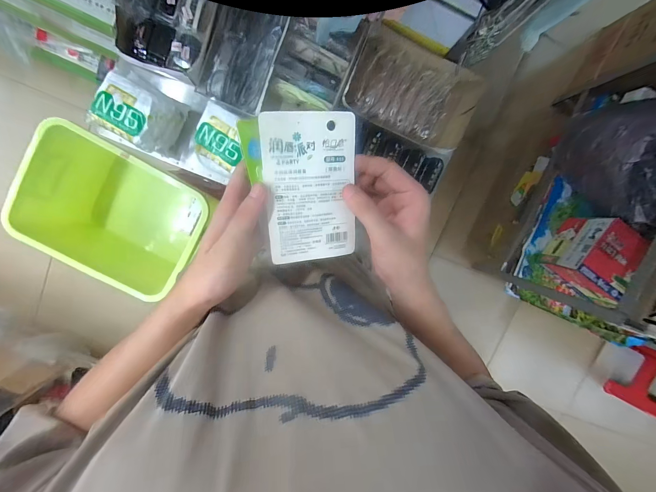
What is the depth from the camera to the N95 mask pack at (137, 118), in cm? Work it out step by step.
Edge pixels: (95, 93), (181, 129)
Real size parallel to the image plane: about 19.3 cm
Size in pixels = sqrt((181 - 95)^2 + (129 - 93)^2) = 93 px
Focal length: about 280 px
Distance = focal length * real size / size in pixels = 280 * 19.3 / 93 = 58.1 cm
